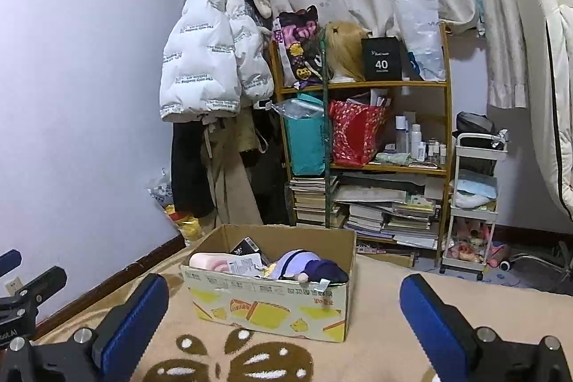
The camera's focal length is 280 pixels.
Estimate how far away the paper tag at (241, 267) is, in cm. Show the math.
Real size ≈ 5.1 cm
Edge pixels: (229, 270), (262, 263)
Size in pixels = √((262 - 229)² + (270 - 263)²) = 34 px
Distance = focal length · real size / size in pixels = 280 · 5.1 / 34 = 42.0 cm
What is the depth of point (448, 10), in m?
0.769
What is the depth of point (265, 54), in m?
1.031
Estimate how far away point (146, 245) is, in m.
1.315
